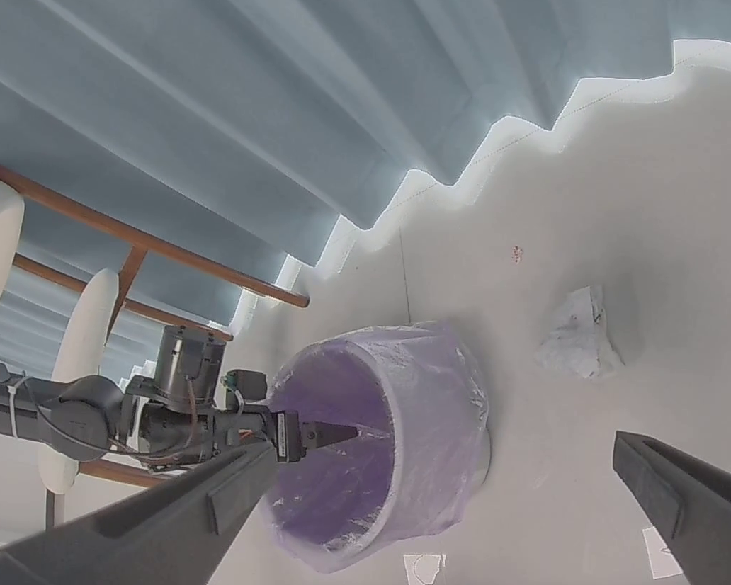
(1) Which is the closer of the two, the point at (386, 185) or the point at (601, 386)?
A) the point at (386, 185)
B) the point at (601, 386)
Solution: B
(2) Tell me how far it is between the point at (601, 386) and the point at (592, 95).
A) 30 centimeters
B) 54 centimeters
C) 98 centimeters
D) 16 centimeters
Solution: B
(3) Which object lies further away from the lens, the point at (592, 95) or the point at (635, 311)?
A) the point at (592, 95)
B) the point at (635, 311)
Solution: A
(4) The point at (612, 41) is how far from the camera?
A) 96 centimeters
B) 42 centimeters
C) 64 centimeters
Solution: B
(5) what depth is the point at (496, 255) at
A) 31 centimeters
B) 211 centimeters
C) 58 centimeters
D) 111 centimeters
Solution: C
(6) At what distance from the camera does the point at (631, 246) appear?
A) 43 centimeters
B) 11 centimeters
C) 27 centimeters
D) 17 centimeters
Solution: A
(7) how far between the point at (635, 311) and the point at (386, 185)
A) 25 centimeters
B) 53 centimeters
C) 12 centimeters
D) 6 centimeters
Solution: B
(8) Judging from the image, how far is the point at (496, 255) from the point at (631, 246)?
A) 22 centimeters
B) 15 centimeters
Solution: A
